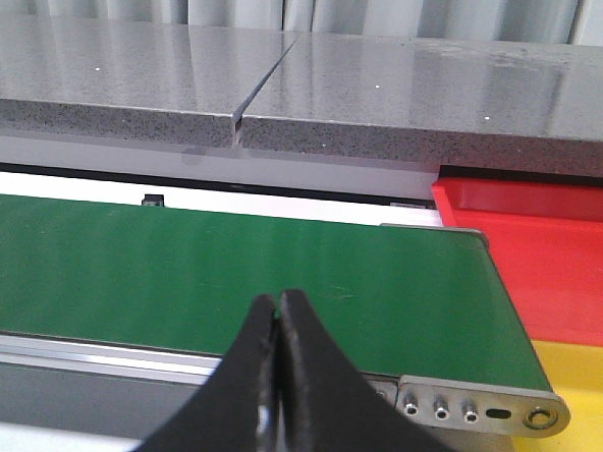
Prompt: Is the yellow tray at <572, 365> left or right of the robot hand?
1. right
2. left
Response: 1

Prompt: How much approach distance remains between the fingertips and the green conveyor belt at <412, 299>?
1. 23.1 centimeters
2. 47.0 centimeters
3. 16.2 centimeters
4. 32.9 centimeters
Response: 3

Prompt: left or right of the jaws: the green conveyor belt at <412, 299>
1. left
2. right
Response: 2

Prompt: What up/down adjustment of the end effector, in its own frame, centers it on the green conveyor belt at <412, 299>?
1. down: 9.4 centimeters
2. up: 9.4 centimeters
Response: 1

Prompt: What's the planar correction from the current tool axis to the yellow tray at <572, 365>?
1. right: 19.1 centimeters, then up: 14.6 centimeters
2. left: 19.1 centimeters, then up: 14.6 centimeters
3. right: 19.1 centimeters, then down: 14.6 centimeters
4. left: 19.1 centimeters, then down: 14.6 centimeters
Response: 3

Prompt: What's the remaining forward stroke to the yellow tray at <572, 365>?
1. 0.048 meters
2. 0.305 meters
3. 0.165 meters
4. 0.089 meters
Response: 3

